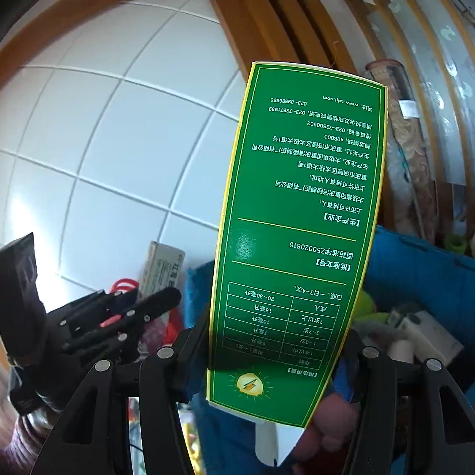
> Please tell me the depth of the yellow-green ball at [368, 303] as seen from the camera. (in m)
It's about 0.377 m away.
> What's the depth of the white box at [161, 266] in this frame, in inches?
Somewhere near 6.9 in.
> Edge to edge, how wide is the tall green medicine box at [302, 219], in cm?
Around 5.7 cm across.
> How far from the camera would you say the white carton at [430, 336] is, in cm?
I'd estimate 24.8 cm.
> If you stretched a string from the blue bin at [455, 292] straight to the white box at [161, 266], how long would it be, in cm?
I'd say 39.3 cm.
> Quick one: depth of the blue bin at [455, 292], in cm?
Around 25.6 cm.
